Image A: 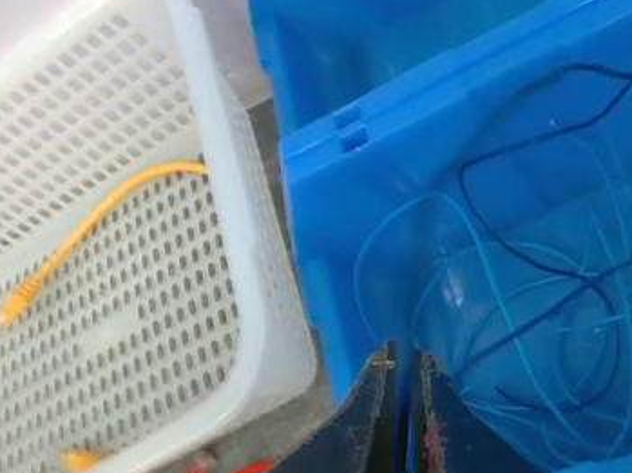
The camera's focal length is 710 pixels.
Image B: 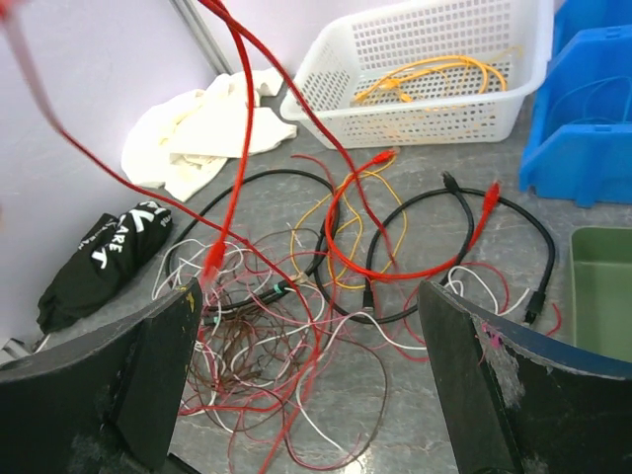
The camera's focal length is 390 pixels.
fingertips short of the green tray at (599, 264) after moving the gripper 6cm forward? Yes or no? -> Yes
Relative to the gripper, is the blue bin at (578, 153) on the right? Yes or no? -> Yes
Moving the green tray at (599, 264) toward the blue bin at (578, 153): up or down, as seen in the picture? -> Up
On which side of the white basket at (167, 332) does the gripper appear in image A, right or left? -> Right
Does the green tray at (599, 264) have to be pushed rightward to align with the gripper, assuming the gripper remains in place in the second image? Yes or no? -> No
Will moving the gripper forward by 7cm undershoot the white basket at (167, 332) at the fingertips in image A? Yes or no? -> Yes
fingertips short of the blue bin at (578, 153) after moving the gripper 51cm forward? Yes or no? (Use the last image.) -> No
